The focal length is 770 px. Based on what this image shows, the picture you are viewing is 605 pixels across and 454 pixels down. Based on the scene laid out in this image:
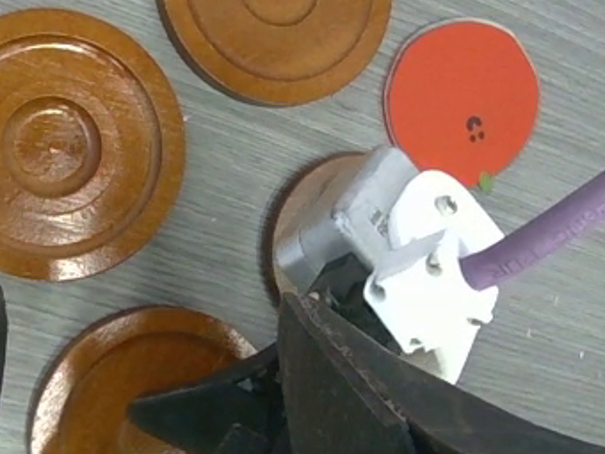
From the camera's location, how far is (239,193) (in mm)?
339

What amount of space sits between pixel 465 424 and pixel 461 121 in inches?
12.37

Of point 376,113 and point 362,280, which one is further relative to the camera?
point 376,113

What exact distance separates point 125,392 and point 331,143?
0.475ft

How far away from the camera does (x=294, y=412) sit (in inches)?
5.23

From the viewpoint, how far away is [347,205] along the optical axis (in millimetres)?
175

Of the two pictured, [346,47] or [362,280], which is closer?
[362,280]

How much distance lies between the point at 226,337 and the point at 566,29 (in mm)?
237

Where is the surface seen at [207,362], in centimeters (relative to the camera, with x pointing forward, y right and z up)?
(32.6, -4.1, -5.7)

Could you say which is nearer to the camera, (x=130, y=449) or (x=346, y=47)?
(x=130, y=449)

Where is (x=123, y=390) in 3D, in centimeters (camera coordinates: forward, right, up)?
(31.0, -7.4, -6.8)

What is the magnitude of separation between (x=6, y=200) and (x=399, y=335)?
184 mm

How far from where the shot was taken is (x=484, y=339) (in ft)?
1.302

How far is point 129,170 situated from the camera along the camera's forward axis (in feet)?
1.012

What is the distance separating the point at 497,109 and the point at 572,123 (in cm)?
4.7

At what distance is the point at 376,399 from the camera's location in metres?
0.094

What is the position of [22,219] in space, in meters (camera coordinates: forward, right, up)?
(0.290, -0.111, 0.003)

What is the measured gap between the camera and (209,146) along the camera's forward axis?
13.09 inches

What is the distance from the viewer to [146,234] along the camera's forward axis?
311 millimetres

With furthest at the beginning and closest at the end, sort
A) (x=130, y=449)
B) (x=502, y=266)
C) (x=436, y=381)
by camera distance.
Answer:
(x=130, y=449) > (x=502, y=266) > (x=436, y=381)

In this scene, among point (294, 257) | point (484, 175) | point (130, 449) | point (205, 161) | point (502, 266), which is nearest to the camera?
point (502, 266)

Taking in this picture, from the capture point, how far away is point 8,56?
285 mm

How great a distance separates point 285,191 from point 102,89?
95 millimetres
